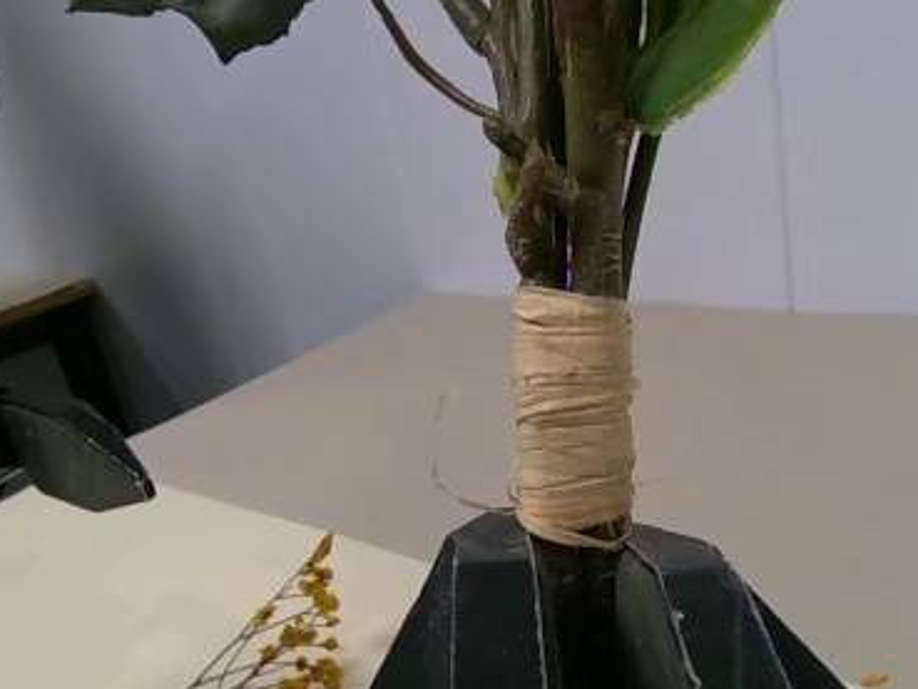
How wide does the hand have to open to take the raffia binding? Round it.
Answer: 1 cm
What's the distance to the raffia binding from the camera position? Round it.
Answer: 9 cm
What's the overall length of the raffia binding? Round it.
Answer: 2 cm
